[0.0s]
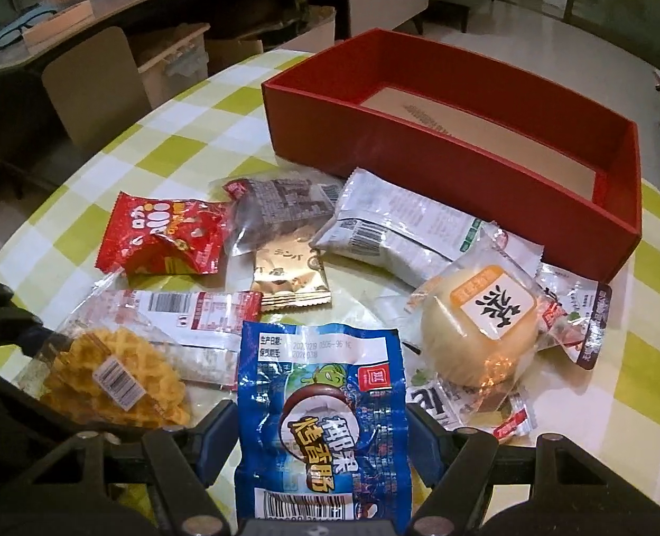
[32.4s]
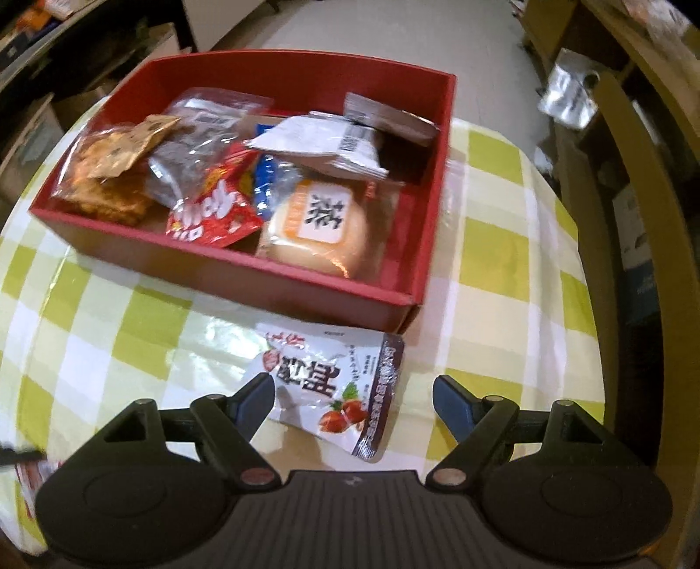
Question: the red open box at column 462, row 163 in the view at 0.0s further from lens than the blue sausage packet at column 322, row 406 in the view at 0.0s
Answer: Yes

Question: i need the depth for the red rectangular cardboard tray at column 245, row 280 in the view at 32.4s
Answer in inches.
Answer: 5.9 inches from the camera.

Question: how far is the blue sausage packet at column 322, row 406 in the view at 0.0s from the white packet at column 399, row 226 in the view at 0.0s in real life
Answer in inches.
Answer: Estimated: 5.4 inches.

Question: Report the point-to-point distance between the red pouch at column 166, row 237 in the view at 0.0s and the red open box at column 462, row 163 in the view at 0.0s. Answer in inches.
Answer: It comes to 7.8 inches.

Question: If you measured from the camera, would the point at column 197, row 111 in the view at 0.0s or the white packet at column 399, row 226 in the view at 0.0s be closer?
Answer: The nearer one is the white packet at column 399, row 226 in the view at 0.0s.

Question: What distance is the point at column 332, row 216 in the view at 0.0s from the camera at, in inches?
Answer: Roughly 10.2 inches from the viewpoint.

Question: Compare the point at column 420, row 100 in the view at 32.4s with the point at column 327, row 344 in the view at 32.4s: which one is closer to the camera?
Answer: The point at column 327, row 344 in the view at 32.4s is closer.

